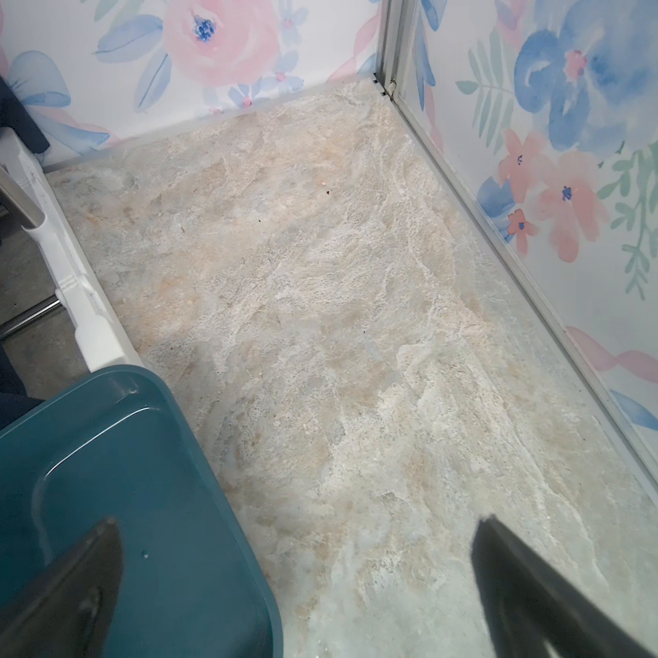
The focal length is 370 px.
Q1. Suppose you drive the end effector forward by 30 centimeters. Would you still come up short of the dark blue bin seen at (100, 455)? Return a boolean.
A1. False

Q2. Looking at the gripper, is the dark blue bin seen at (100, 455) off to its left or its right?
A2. Left.

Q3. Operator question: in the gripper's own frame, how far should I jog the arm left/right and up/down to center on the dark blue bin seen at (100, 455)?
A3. Left 18.3 centimeters / down 15.1 centimeters.

